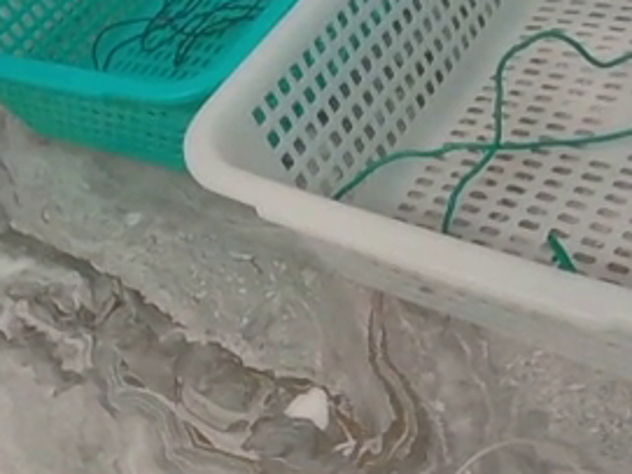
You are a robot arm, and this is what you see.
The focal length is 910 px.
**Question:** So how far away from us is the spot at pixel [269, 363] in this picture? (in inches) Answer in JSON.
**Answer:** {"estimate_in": 17.1}

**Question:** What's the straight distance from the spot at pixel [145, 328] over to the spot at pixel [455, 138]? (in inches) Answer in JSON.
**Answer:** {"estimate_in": 7.5}

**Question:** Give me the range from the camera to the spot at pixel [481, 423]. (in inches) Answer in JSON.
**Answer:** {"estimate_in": 15.0}

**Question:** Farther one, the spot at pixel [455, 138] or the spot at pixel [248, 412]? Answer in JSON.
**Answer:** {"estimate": "spot at pixel [455, 138]"}

